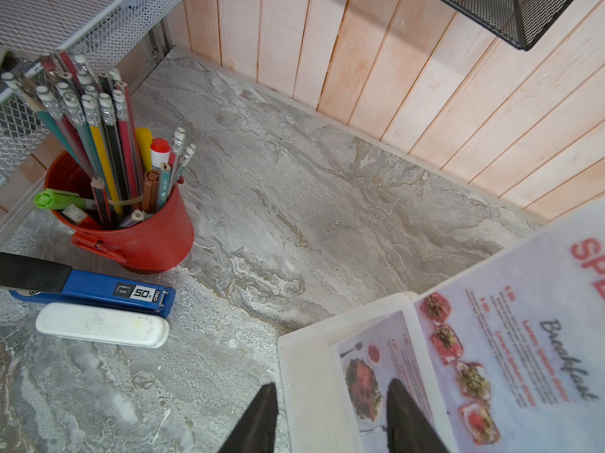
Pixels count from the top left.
**Question:** how much do we shift the wrist sideways to center the fingers on the white case at (101, 324)
(Unit: inches) Tell me briefly.
**Answer:** Roughly 8.7 inches left for the white case at (101, 324).

**Question:** I need to know which of the red pencil cup at (143, 240) and the blue stapler at (80, 288) is closer to the gripper fingertips. Answer in a sentence.
**Answer:** The answer is the red pencil cup.

**Question:** How far ahead of the fingertips is the white case at (101, 324), measured along the gripper's pointing direction? (Unit: inches) Tell me briefly.
**Answer:** 5.2 inches from the fingertips.

